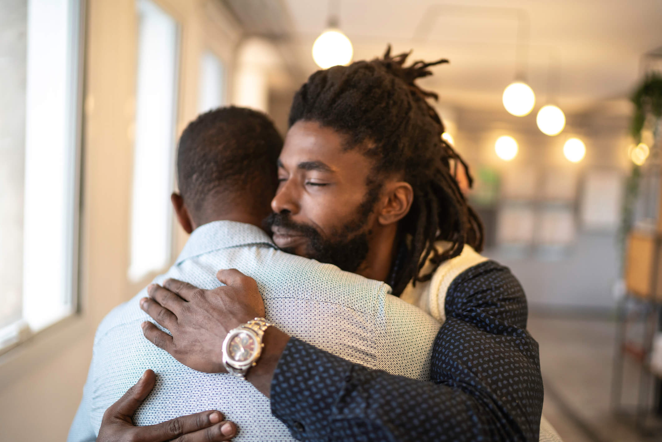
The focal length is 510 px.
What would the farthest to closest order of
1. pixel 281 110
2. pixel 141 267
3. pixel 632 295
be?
pixel 281 110
pixel 632 295
pixel 141 267

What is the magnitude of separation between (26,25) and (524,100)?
10.4 feet

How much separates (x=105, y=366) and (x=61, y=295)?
3.95 feet

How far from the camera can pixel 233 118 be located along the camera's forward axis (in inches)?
53.2

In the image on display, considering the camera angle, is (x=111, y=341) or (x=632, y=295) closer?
(x=111, y=341)

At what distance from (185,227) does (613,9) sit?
13.1 ft

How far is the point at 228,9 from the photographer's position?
446cm

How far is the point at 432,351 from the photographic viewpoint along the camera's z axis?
1.03 meters

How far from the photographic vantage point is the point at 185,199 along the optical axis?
52.8 inches

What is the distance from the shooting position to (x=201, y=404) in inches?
35.8

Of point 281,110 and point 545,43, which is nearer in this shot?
point 545,43

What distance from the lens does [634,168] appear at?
4192mm

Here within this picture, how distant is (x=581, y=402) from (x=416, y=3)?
11.8 feet

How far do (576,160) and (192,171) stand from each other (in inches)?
232

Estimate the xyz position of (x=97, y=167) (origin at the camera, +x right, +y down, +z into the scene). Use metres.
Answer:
(-0.98, -0.22, 2.16)

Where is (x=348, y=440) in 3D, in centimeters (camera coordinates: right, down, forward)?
(3, 35, 82)

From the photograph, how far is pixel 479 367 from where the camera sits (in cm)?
96

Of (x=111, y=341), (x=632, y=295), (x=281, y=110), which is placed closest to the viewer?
(x=111, y=341)

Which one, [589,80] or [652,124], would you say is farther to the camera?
[589,80]

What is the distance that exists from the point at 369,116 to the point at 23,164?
4.17ft

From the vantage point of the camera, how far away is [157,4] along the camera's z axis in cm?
286

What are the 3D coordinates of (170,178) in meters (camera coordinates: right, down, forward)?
(-1.09, -0.29, 3.46)

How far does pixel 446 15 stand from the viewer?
4.28 metres
